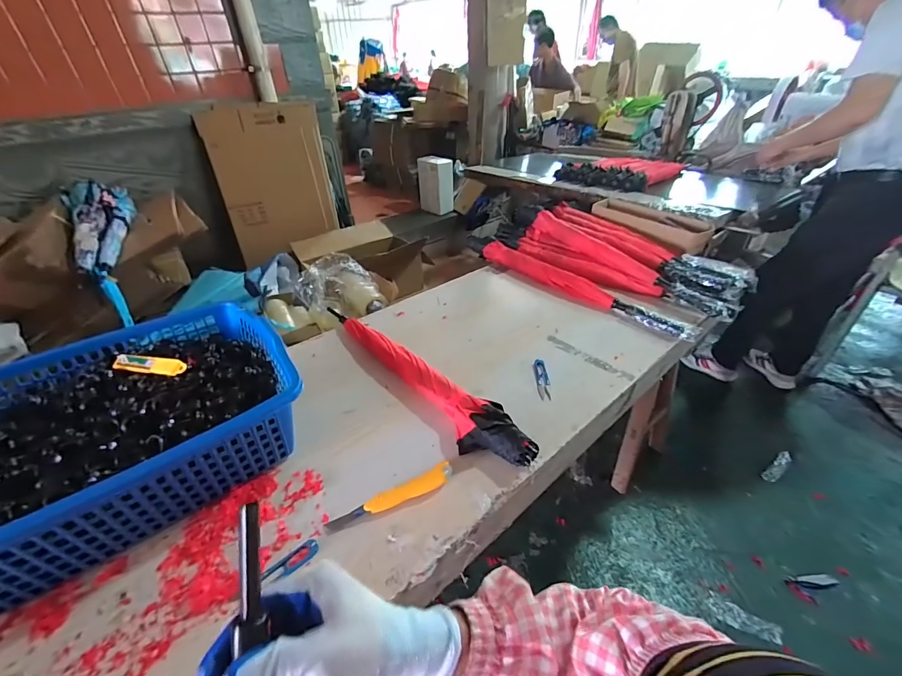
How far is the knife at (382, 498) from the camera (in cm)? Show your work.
Opposite edges: (328, 531), (452, 469)
Physical size across the line of sight: about 21.7 cm
Apparent size = sqrt((452 - 328)^2 + (531 - 469)^2) = 139 px
Focal length: about 390 px
Depth = focal length * physical size / apparent size = 390 * 21.7 / 139 = 60.9 cm
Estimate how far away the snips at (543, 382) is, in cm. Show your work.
Opposite edges: (537, 359), (547, 399)
Physical size across the line of sight: about 8.9 cm
Apparent size = sqrt((547 - 537)^2 + (399 - 359)^2) = 41 px
Depth = focal length * physical size / apparent size = 390 * 8.9 / 41 = 84.7 cm
